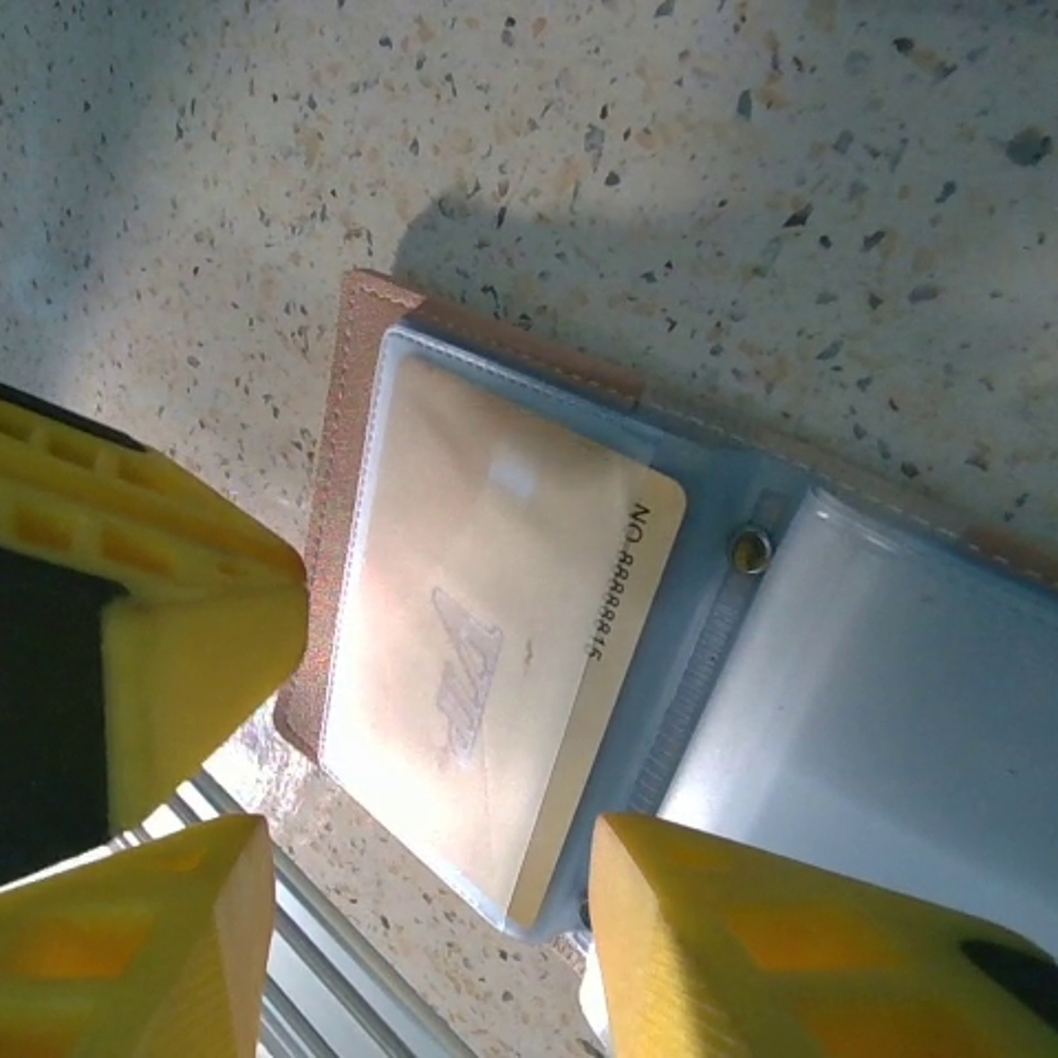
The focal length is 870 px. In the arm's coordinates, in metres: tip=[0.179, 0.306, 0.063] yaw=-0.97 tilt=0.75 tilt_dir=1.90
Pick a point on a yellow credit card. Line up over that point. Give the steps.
Yellow credit card: pixel (514, 541)
Spot straight below the gripper: (626, 718)
Gap right in the picture ≈ -0.020 m
Gap up in the picture ≈ 0.022 m
Picture right, in the arm's axes = (cos(yaw), sin(yaw)) = (cos(-0.97), sin(-0.97)) = (0.565, -0.825)
Picture up, in the arm's axes = (-sin(yaw), cos(yaw)) = (0.825, 0.565)
Move = gap right × picture right + gap up × picture up = -0.020 × (0.565, -0.825) + 0.022 × (0.825, 0.565) = (0.007, 0.029) m
Goal = tip + move = (0.179, 0.306) + (0.007, 0.029) = (0.186, 0.335) m
Length of the move = √(0.007² + 0.029²) = 0.030 m
Lined up already (within 0.02 m)? 0.030 ≥ 0.02, so no
